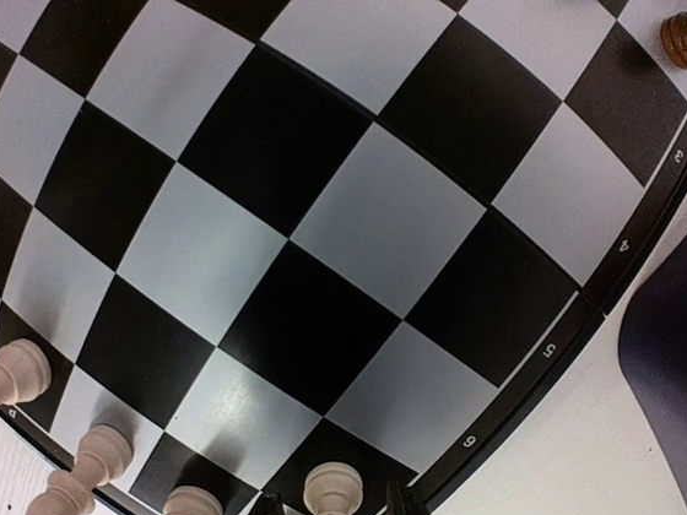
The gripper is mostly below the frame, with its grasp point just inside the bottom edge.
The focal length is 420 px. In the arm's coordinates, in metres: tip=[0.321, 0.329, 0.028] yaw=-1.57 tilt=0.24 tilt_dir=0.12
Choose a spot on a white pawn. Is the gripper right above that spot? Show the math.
White pawn: pixel (103, 459)
Spot straight below the gripper: (335, 510)
Error right in the image ~ -0.063 m
Error up in the image ~ 0.007 m
Image right, in the arm's axes = (cos(yaw), sin(yaw)) = (cos(-1.57), sin(-1.57)) = (0.001, -1.000)
Image up, in the arm's axes = (-sin(yaw), cos(yaw)) = (1.000, 0.001)
Move = error right * image right + error up * image up = -0.063 * (0.001, -1.000) + 0.007 * (1.000, 0.001) = (0.007, 0.063) m
Target = tip + move = (0.321, 0.329) + (0.007, 0.063) = (0.328, 0.392) m
Distance to move = sqrt(0.007**2 + 0.063**2) = 0.063 m
Lined up (within 0.02 m)? 0.063 >= 0.02, so no
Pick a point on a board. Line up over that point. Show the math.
Board: pixel (293, 236)
Spot straight below the gripper: (335, 510)
Error right in the image ~ -0.009 m
Error up in the image ~ 0.064 m
Image right, in the arm's axes = (cos(yaw), sin(yaw)) = (cos(-1.57), sin(-1.57)) = (0.001, -1.000)
Image up, in the arm's axes = (-sin(yaw), cos(yaw)) = (1.000, 0.001)
Move = error right * image right + error up * image up = -0.009 * (0.001, -1.000) + 0.064 * (1.000, 0.001) = (0.064, 0.009) m
Target = tip + move = (0.321, 0.329) + (0.064, 0.009) = (0.385, 0.338) m
Distance to move = sqrt(0.064**2 + 0.009**2) = 0.065 m
Lined up before moving (within 0.02 m)? 0.065 >= 0.02, so no
